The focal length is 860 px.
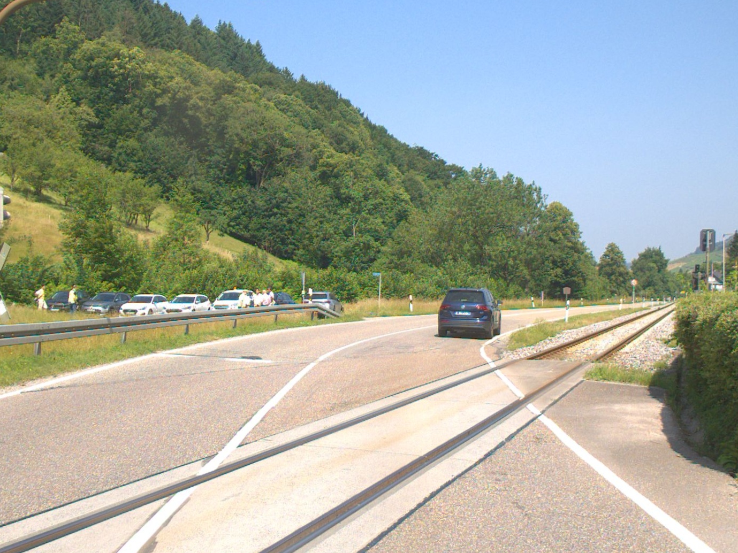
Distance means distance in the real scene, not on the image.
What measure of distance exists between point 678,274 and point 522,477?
32.8 feet

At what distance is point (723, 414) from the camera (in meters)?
9.98

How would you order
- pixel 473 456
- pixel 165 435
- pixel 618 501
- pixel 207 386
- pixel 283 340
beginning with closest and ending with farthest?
pixel 618 501 → pixel 473 456 → pixel 165 435 → pixel 207 386 → pixel 283 340

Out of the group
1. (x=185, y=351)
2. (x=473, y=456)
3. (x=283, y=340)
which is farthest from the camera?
(x=283, y=340)

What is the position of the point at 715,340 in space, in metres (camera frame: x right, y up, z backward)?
(3.32, -0.59, -8.39)

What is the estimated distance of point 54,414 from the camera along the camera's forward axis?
9.32m

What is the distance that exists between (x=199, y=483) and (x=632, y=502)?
3179 mm

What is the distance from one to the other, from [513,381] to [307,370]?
3462mm

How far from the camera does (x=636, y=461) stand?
753cm

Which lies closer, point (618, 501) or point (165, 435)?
point (618, 501)

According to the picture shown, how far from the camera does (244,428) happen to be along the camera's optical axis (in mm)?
8910

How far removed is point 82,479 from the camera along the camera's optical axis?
21.3ft

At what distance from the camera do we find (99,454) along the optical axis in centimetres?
736

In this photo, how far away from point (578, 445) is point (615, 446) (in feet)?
1.27

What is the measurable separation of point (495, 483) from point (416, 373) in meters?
8.20

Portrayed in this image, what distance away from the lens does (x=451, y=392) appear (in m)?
12.3

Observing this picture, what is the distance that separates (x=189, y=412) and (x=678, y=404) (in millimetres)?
6831

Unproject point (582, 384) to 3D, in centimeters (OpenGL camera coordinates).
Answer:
(328, -159, -1338)

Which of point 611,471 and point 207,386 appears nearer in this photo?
point 611,471

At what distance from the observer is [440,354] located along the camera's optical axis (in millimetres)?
19127

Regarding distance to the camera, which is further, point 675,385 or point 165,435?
point 675,385

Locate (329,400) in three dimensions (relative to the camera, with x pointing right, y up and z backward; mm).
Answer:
(-506, -1534, -11174)

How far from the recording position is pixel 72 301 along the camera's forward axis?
46211mm
